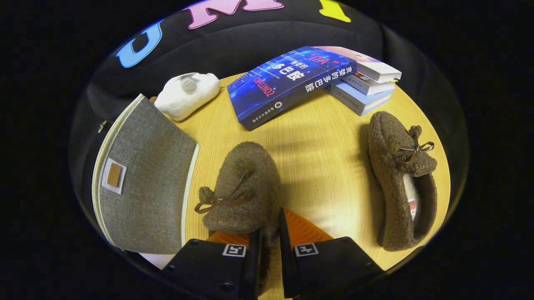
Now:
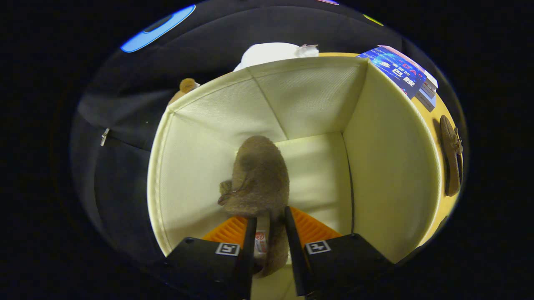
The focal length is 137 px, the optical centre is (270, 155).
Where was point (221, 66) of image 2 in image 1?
hidden
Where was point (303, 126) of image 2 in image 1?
hidden
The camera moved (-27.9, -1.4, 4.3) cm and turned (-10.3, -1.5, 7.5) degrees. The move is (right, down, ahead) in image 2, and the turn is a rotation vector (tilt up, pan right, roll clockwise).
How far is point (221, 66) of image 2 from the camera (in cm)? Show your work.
Same point in image 1: hidden, so can't triangulate
Depth ~ 37.5 cm
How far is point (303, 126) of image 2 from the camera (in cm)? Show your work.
Same point in image 1: hidden, so can't triangulate
Depth ~ 18.0 cm
